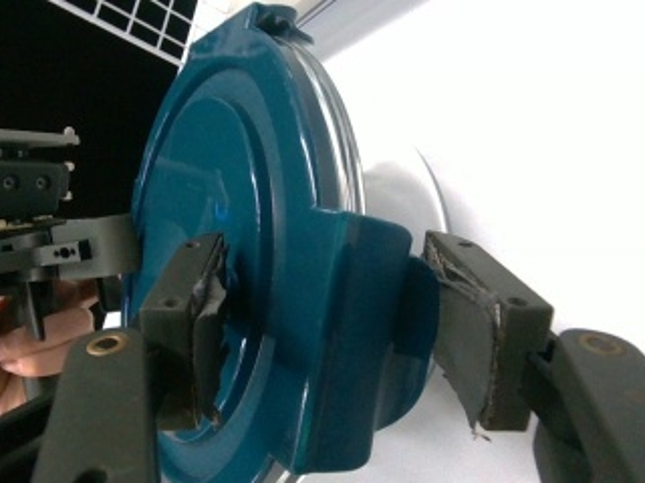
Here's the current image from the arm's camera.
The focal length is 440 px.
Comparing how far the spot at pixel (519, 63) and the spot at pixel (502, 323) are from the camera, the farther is the spot at pixel (519, 63).
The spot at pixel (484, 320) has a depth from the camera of 7.2 cm.
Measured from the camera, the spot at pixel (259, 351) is 8.3 cm away.
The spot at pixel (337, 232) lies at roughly 6.9 cm from the camera.
